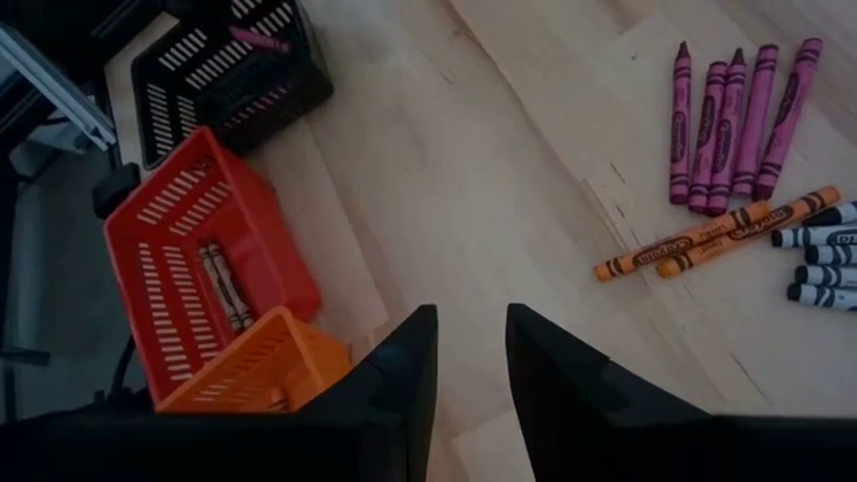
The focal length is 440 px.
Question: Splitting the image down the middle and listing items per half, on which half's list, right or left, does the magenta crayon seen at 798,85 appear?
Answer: right

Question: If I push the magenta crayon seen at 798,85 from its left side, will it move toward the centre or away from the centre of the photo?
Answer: away from the centre

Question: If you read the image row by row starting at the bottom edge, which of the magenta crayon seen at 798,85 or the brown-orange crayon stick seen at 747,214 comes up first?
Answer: the brown-orange crayon stick

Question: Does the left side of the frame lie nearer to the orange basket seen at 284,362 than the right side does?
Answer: yes

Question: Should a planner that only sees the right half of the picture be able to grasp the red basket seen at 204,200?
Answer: no

